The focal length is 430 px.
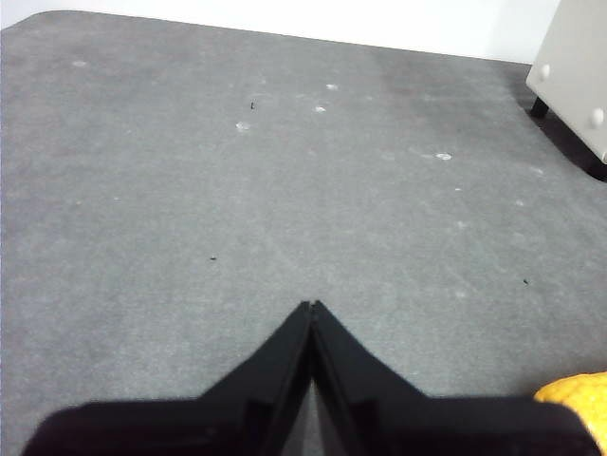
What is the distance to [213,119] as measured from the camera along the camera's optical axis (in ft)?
1.460

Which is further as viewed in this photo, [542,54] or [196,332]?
[542,54]

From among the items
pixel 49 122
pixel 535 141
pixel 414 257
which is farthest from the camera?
pixel 535 141

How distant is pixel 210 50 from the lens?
1.971 ft

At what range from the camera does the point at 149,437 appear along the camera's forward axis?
0.171ft

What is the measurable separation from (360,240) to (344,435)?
0.822ft

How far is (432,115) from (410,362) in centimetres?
35.7

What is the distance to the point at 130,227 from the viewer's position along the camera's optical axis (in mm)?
305

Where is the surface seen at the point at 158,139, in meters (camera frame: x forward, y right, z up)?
(0.401, -0.141, 0.083)

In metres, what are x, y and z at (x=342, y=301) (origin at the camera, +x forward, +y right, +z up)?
(0.275, 0.020, -0.047)

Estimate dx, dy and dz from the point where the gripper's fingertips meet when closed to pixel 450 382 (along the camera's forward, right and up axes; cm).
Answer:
(11.7, 7.7, -5.6)

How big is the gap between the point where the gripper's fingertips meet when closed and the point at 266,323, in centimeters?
13.9

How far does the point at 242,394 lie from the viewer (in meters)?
0.080

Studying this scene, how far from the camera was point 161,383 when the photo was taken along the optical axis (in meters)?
0.220

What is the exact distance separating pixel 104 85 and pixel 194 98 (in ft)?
0.325

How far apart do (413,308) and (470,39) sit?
605mm

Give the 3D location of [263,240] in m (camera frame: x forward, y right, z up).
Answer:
(0.311, -0.035, -0.009)

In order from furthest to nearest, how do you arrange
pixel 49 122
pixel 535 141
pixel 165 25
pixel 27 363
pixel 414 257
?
1. pixel 165 25
2. pixel 535 141
3. pixel 49 122
4. pixel 414 257
5. pixel 27 363

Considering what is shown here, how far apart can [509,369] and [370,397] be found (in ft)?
0.687

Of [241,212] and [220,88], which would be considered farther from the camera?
[220,88]

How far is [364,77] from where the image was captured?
592 millimetres

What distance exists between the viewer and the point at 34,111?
413 millimetres

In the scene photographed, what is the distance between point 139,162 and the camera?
368 mm

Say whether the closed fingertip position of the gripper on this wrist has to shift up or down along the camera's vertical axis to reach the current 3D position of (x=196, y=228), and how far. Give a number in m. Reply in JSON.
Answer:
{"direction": "up", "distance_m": 0.030}

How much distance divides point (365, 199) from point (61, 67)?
39.0cm

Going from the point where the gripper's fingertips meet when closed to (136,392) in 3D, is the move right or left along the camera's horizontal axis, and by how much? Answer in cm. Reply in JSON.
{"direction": "left", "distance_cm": 8.8}

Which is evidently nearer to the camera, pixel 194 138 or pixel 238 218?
pixel 238 218
